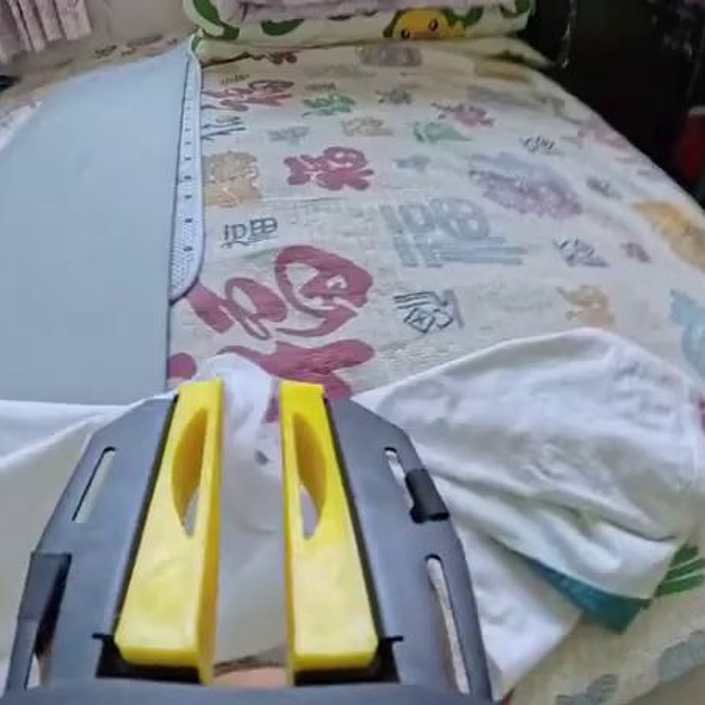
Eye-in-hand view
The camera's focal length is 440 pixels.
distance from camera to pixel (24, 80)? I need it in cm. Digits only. 172.3
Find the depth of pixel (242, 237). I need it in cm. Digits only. 72.3
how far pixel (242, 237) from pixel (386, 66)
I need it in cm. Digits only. 108.0
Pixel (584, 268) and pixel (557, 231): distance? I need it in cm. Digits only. 10.5
